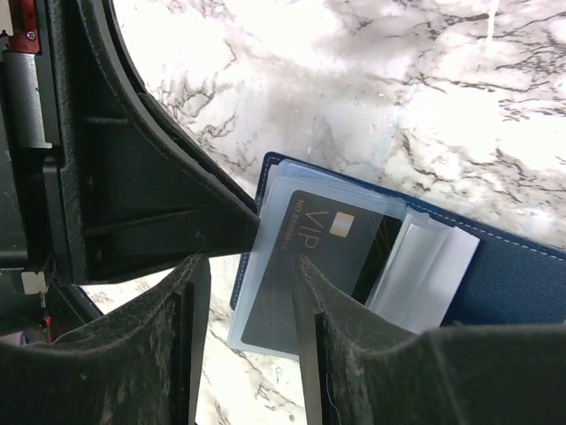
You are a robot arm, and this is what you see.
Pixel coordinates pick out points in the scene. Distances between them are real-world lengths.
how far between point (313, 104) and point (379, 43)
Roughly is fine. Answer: Straight-line distance, point (313, 104) to point (379, 43): 44 mm.
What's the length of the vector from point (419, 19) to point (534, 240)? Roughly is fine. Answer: The Euclidean distance from point (419, 19) to point (534, 240) measures 108 mm.
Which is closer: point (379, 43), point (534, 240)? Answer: Comparing how far point (379, 43) and point (534, 240) are from the camera, the nearer is point (534, 240).
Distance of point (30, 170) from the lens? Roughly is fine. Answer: The distance from the camera to point (30, 170) is 116 mm.
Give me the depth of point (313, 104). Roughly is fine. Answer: Point (313, 104) has a depth from the camera of 209 mm.
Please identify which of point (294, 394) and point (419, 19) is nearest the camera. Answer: Of point (294, 394) and point (419, 19), the lower depth value goes to point (419, 19).
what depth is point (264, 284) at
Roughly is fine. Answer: Point (264, 284) has a depth from the camera of 177 mm.
